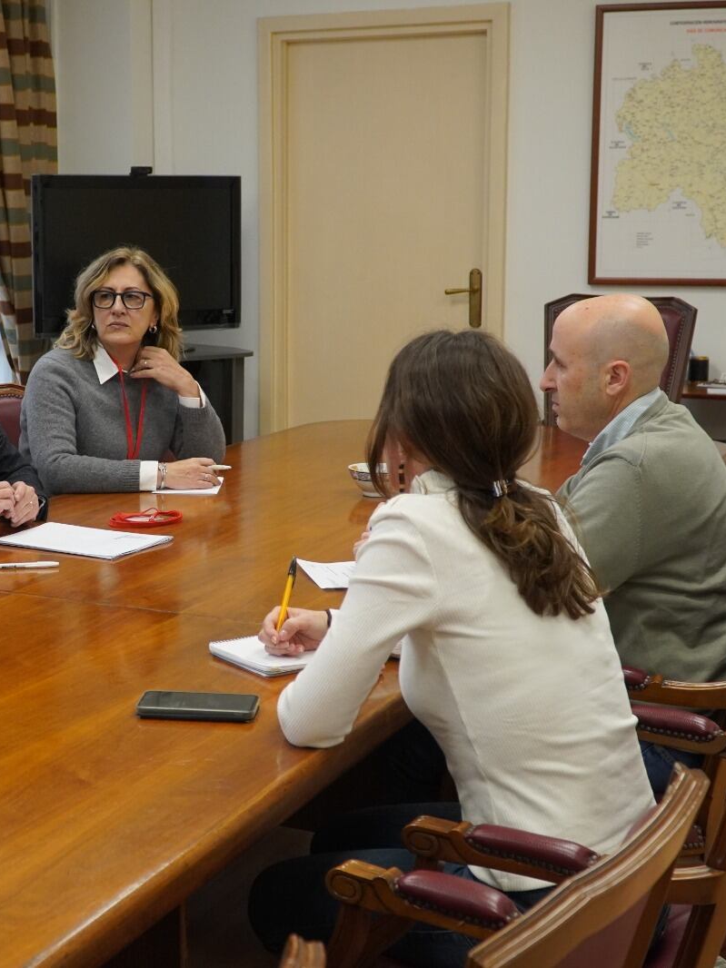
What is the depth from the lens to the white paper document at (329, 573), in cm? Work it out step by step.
Opposite edges: (296, 562), (355, 564)
True size across the line of sight ≈ 11.0 cm
Size in pixels = √((355 - 296)² + (564 - 562)²) = 59 px
Focal length ≈ 1390 px
Distance = focal length · true size / size in pixels = 1390 · 11.0 / 59 = 259.2 cm
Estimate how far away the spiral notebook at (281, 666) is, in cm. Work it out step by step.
Opposite edges: (208, 648), (399, 657)
True size across the line of sight ≈ 28.4 cm
Size in pixels = √((399 - 208)² + (657 - 648)²) = 191 px
Distance = focal length · true size / size in pixels = 1390 · 28.4 / 191 = 206.7 cm
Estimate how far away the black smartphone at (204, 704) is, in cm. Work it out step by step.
Opposite edges: (136, 704), (258, 709)
True size across the line of sight ≈ 16.2 cm
Size in pixels = √((258 - 136)² + (709 - 704)²) = 122 px
Distance = focal length · true size / size in pixels = 1390 · 16.2 / 122 = 184.6 cm
